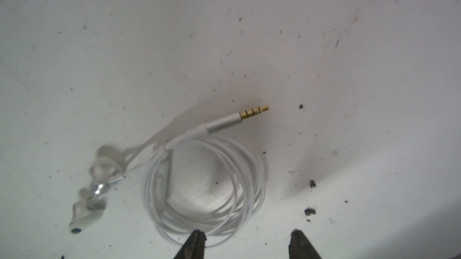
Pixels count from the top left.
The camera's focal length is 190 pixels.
Operator: How far forward along the tool axis does the white coiled wired earphones near x=205, y=185 sit relative to the gripper's fingertips? Measure in cm.
Robot: Still 2.3 centimetres.
Operator: Is it a move to the right to line the TCP up with the white coiled wired earphones near x=205, y=185? Write 1 for yes and 0 for no.
Robot: 0
Operator: Gripper needs to face the loose white earphones near x=162, y=175. What's the shift across and up/down? Measure in cm.
Robot: Adjust 4.6 centimetres to the left and 1.9 centimetres up.
Operator: find the forward offset of the loose white earphones near x=162, y=175 from the fingertips along the approach axis
Measure in cm.
Robot: Estimated 2.3 centimetres.
